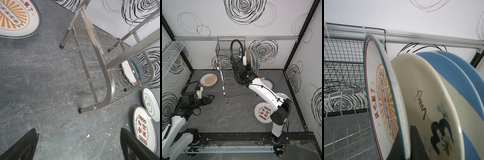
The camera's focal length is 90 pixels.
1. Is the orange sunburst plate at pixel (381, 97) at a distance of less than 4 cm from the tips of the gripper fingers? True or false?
false
